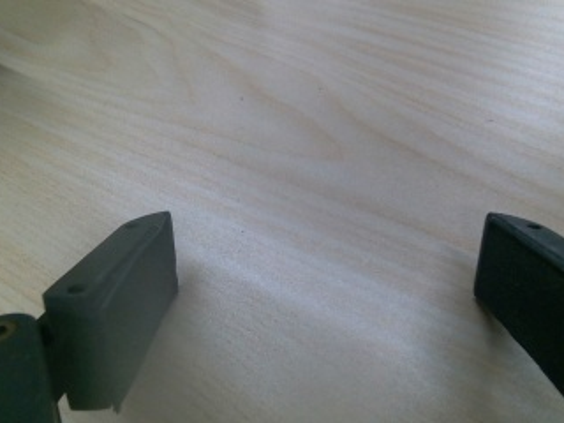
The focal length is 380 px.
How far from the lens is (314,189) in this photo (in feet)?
0.385

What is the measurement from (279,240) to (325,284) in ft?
0.059

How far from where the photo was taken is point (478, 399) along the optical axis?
88 millimetres

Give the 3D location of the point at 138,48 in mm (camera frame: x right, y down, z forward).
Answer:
(-56, -64, 150)

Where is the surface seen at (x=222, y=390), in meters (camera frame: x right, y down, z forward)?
(-0.014, 0.042, 0.091)

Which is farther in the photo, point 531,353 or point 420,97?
point 420,97

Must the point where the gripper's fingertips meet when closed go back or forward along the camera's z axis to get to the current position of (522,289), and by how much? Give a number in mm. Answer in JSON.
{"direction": "back", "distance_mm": 39}

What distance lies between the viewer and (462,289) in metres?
0.101

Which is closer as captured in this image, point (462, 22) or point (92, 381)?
point (92, 381)

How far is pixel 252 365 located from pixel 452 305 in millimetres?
54

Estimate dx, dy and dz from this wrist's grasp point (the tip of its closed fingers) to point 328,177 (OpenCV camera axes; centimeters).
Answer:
(0.3, -1.7, 0.7)

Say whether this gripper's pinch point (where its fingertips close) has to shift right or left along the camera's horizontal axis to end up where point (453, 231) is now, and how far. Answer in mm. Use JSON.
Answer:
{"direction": "right", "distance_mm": 38}

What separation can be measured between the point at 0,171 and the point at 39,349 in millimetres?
95

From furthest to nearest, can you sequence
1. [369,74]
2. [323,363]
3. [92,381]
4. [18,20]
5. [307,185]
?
[18,20]
[369,74]
[307,185]
[323,363]
[92,381]

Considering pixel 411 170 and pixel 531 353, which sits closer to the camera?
pixel 531 353

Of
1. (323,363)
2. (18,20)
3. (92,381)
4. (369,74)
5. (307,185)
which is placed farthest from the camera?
(18,20)

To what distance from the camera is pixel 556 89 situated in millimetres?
134

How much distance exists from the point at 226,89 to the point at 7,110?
0.253ft

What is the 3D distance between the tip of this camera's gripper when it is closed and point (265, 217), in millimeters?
17

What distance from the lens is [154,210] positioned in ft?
0.379

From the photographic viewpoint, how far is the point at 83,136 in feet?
0.425

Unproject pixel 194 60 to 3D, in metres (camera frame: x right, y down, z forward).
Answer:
(-0.033, -0.057, 0.146)

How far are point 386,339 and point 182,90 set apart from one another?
107 millimetres

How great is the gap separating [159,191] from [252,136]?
0.114 feet

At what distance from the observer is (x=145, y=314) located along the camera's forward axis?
75 mm

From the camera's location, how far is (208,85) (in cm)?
13.9

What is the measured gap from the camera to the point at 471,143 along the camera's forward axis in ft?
0.406
